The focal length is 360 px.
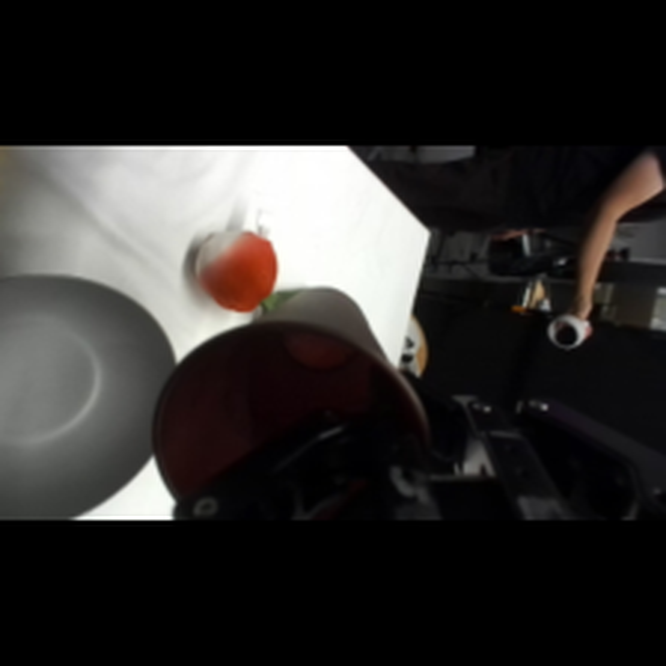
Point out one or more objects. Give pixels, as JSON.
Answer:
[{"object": "cup", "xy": [283, 408]}]

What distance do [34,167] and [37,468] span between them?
223mm

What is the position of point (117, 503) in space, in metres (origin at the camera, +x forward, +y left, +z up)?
(0.340, 0.205, -0.158)

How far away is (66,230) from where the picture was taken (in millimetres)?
280

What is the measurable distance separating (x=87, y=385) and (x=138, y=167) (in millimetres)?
191

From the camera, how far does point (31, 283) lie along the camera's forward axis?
0.225 metres

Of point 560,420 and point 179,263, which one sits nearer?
point 560,420

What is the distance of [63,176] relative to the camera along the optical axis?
0.273 metres

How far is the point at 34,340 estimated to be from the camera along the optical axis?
0.268m

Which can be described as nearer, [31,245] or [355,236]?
[31,245]

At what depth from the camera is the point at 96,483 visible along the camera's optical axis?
0.926 feet

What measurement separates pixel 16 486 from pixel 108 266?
0.586 ft

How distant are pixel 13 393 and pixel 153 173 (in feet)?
0.689

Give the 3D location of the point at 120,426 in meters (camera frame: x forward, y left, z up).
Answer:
(0.307, 0.183, -0.076)

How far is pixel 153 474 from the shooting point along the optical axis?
364mm

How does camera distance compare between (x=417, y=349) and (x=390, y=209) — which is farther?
(x=417, y=349)

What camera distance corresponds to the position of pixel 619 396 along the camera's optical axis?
47.49 inches

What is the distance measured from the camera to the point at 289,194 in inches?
17.64
